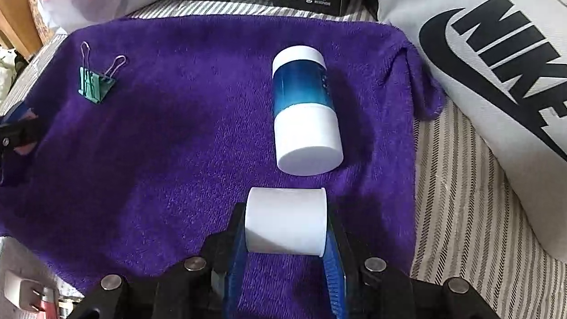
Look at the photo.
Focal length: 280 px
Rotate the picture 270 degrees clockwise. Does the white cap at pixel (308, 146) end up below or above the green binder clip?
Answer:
above
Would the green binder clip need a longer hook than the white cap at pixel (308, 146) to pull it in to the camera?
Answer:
yes
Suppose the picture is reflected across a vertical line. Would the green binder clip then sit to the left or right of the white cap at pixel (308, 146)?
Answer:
right
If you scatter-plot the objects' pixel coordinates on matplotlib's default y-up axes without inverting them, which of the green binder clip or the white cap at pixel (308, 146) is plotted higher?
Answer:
the white cap
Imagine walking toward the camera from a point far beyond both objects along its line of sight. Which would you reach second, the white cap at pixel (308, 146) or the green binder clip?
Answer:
the white cap
